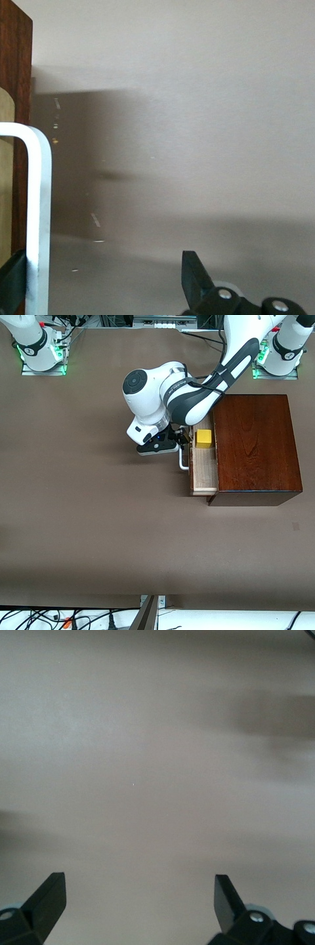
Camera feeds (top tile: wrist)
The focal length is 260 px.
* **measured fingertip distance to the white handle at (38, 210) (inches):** 2.3
